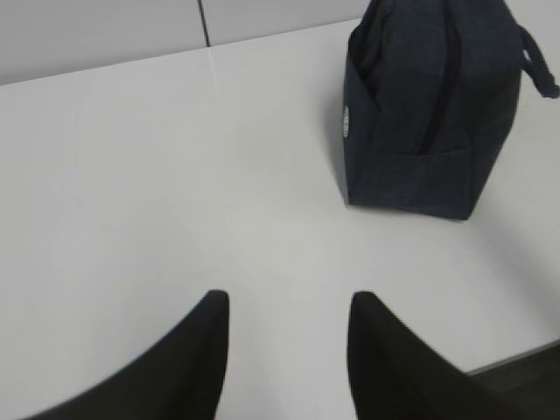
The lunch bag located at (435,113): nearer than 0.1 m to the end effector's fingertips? No.
